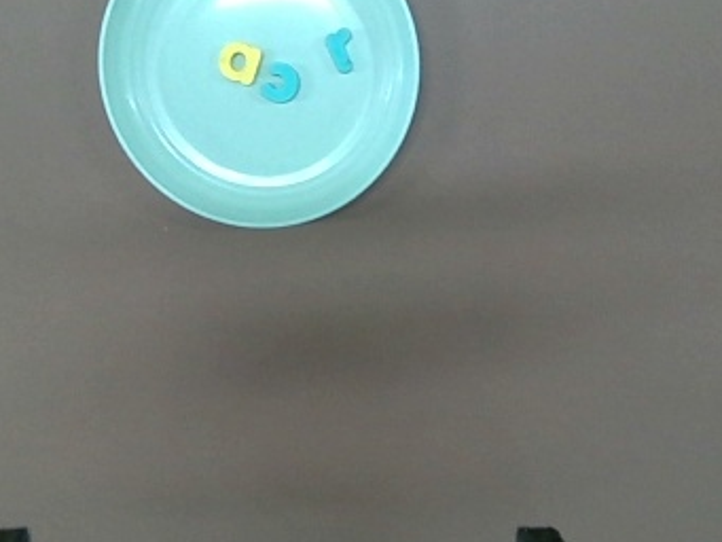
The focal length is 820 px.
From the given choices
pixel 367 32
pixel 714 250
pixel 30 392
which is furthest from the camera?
pixel 30 392

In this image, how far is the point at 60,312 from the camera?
0.568m

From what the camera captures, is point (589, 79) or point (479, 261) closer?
point (589, 79)

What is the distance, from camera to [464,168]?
53.6cm

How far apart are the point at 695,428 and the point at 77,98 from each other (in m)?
0.478

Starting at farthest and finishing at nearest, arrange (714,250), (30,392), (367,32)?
(30,392) > (714,250) > (367,32)

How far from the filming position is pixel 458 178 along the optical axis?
538 millimetres

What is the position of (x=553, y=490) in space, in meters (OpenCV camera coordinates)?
(0.137, 0.157, 0.600)

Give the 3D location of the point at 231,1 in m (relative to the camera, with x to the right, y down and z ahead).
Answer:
(-0.081, -0.169, 0.503)

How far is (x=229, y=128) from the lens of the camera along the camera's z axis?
522 millimetres

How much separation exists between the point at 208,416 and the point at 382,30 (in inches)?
11.54

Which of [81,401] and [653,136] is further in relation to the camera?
[81,401]

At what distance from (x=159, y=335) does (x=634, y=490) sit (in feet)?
1.162

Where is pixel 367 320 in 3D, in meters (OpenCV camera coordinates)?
(0.004, 0.034, 0.566)

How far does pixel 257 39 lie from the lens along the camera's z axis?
0.509m

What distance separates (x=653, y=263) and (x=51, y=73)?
0.415 metres

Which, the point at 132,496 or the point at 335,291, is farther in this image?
the point at 132,496

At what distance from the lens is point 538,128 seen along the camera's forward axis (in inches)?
20.81

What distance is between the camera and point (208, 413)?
23.14 inches

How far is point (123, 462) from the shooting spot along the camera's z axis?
60.0cm

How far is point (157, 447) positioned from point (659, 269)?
37.2 cm

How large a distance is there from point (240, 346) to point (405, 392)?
120mm

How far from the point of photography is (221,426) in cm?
59.0
